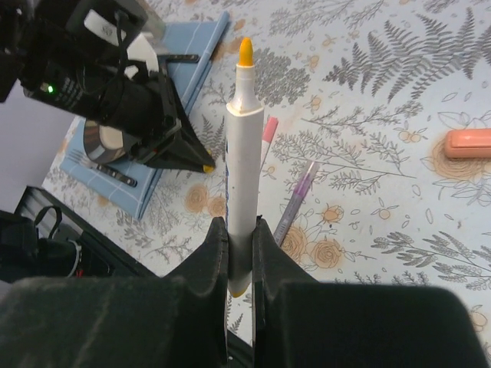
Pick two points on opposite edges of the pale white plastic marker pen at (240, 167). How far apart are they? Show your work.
Physical size: about 1.1 cm
Edge pixels: (226, 167), (259, 167)
Apparent size = 259 - 226 = 33 px
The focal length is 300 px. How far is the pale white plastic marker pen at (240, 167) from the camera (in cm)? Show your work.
Depth = focal length * physical size / apparent size = 300 * 1.1 / 33 = 10.0 cm
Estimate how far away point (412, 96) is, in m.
0.287
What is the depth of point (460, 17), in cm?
28.4
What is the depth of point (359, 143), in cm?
30.1
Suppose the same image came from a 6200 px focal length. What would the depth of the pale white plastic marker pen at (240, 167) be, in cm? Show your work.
Depth = focal length * physical size / apparent size = 6200 * 1.1 / 33 = 206.7 cm
